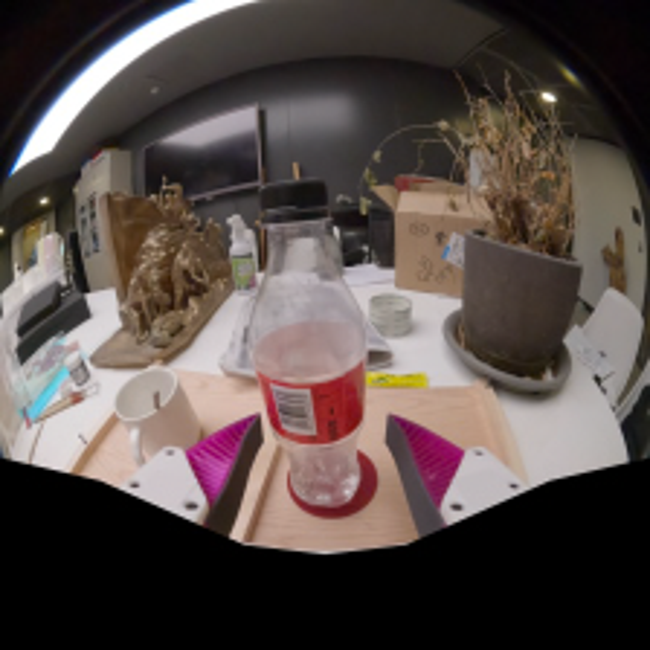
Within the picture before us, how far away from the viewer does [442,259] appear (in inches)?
23.11

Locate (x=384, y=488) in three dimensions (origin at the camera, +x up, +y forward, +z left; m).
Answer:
(-0.160, 0.203, -0.056)

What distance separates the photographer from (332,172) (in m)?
1.972

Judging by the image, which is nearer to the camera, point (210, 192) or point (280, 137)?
point (280, 137)

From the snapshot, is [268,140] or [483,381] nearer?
[483,381]

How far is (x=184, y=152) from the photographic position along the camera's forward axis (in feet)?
5.926

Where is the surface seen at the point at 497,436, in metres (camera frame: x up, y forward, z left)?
(-0.133, 0.224, -0.201)

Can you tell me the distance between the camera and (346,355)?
113mm

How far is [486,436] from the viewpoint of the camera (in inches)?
9.29

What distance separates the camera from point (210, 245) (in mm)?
721

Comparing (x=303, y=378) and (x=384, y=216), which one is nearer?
(x=303, y=378)

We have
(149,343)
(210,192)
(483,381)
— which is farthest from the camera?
(210,192)

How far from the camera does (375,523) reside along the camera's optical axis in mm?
169

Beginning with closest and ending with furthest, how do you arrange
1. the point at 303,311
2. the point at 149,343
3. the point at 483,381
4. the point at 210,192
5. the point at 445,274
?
1. the point at 303,311
2. the point at 483,381
3. the point at 149,343
4. the point at 445,274
5. the point at 210,192

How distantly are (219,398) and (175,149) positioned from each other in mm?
2802

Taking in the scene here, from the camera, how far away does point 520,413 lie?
251 mm

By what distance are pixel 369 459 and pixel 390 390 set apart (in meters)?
0.120

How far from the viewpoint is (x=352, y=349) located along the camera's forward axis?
0.115 m

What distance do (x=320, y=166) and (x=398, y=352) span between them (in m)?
2.116

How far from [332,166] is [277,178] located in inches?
20.19

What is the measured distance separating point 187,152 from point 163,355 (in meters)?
2.538

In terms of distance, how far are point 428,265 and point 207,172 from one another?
7.637ft

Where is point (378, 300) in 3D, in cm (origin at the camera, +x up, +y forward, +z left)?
(4.6, 49.2, -10.2)
